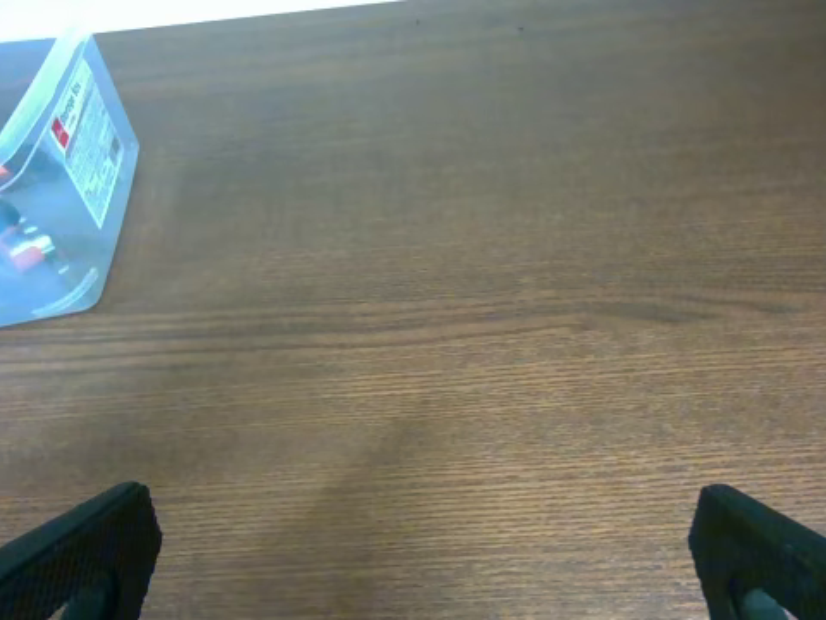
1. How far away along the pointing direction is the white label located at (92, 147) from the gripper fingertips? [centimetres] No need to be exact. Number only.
24
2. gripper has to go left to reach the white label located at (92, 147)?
Yes.
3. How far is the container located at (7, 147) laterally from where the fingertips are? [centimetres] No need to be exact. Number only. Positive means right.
-18
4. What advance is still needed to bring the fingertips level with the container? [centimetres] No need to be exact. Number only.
17
